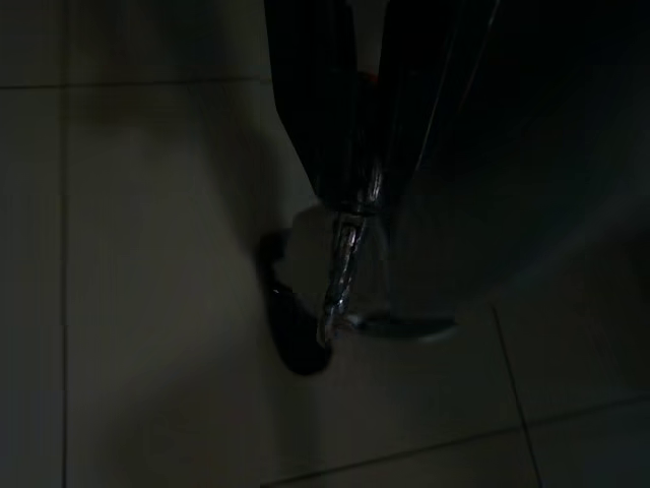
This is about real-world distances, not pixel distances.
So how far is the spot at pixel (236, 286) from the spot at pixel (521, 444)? 0.448 meters
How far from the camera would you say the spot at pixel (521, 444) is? 0.557 meters
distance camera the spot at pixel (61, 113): 0.609 meters
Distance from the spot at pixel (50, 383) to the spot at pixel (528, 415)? 0.633 meters
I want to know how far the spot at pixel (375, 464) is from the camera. 0.524 meters
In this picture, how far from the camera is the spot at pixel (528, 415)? 0.571 meters
